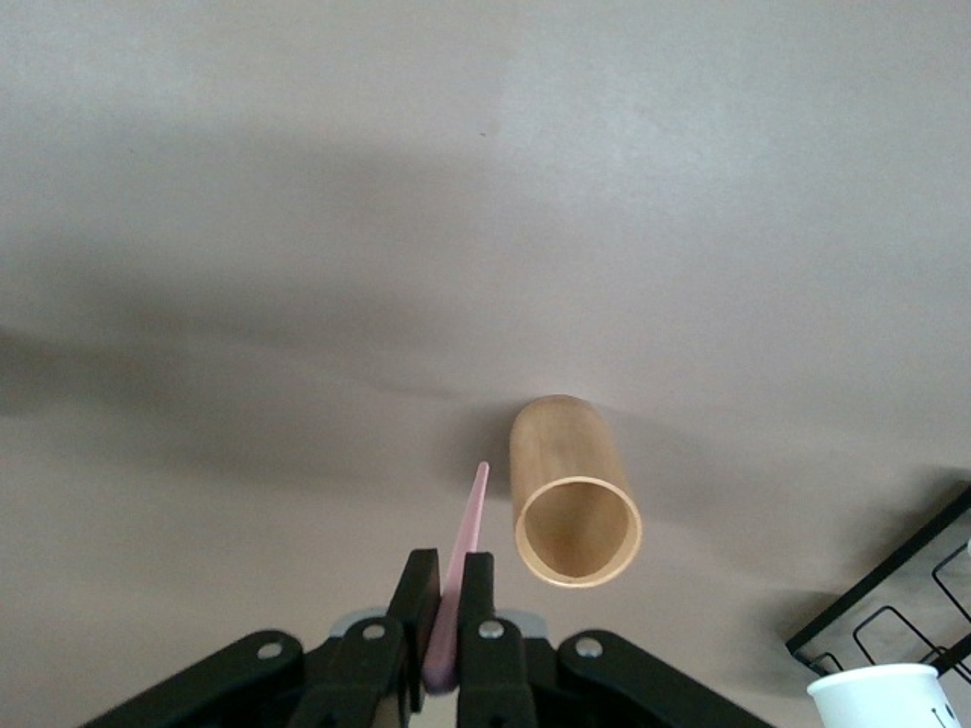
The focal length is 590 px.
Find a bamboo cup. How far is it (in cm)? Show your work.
Location: (574, 511)
Endpoints: (568, 396), (582, 585)
Size in the image = √((582 − 568)² + (585 − 396)²) = 190 px
Actual size ≈ 14.0 cm
Depth = focal length × actual size / size in the image = 590 × 14.0 / 190 = 43.5 cm
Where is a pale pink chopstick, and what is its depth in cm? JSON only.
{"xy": [440, 678], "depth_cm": 12.3}
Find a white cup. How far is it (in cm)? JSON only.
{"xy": [885, 696], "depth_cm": 42.1}
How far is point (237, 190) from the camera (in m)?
0.411
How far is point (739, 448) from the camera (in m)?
0.474
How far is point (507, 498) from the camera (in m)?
0.497
